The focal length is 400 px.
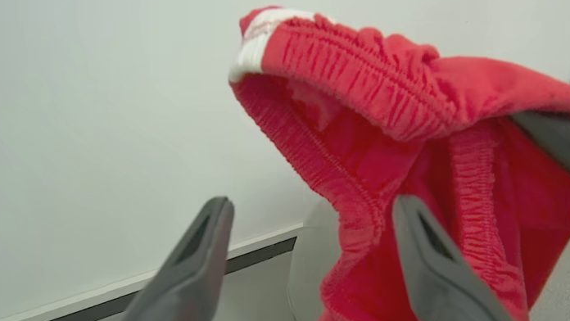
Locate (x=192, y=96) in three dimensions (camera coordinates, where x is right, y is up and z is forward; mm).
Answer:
(-146, 103, 651)

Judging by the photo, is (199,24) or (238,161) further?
(238,161)

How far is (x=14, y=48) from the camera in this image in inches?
19.38

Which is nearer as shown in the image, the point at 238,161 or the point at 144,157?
the point at 144,157

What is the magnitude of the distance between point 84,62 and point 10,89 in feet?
0.309

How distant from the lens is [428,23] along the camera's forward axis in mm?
880

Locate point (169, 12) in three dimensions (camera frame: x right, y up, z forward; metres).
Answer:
(-0.161, 0.208, 0.576)

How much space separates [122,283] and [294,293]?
1.056 feet

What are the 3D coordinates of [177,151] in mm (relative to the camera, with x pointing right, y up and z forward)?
(-179, 14, 680)

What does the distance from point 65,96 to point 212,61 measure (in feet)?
0.711

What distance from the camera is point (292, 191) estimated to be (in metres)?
0.881

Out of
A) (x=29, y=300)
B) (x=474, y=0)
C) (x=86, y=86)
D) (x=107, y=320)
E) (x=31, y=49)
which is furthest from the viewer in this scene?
(x=474, y=0)

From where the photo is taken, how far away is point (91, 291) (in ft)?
2.300

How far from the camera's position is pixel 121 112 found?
1.965 feet

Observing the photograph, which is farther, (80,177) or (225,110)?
(225,110)

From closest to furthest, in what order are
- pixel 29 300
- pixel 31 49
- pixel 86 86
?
pixel 31 49 < pixel 86 86 < pixel 29 300

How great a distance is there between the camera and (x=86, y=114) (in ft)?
1.875

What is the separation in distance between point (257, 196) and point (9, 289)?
0.445 meters

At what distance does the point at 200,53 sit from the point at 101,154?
0.213 meters

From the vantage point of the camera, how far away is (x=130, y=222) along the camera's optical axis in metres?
0.687

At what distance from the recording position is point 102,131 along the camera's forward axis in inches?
23.44

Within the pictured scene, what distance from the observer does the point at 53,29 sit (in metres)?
0.506

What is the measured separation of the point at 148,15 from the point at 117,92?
0.117 meters
